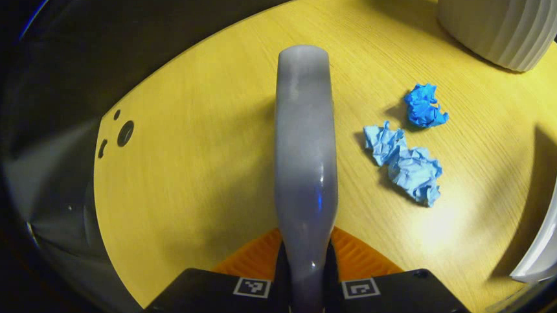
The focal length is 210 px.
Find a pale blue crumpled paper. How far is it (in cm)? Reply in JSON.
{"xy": [406, 164], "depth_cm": 15.0}
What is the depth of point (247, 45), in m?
0.248
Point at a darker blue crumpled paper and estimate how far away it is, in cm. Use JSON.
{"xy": [425, 105], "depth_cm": 16.7}
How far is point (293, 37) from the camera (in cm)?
24.2
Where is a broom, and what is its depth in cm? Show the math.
Position in the image: (304, 156)
Endpoints: (274, 204), (337, 204)
Size in pixels = 337 - 274 = 63 px
True size ≈ 3.3 cm
Distance from the camera = focal length × true size / size in pixels = 210 × 3.3 / 63 = 11.0 cm
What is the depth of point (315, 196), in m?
0.098
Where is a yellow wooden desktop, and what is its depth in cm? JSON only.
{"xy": [205, 169], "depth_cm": 18.6}
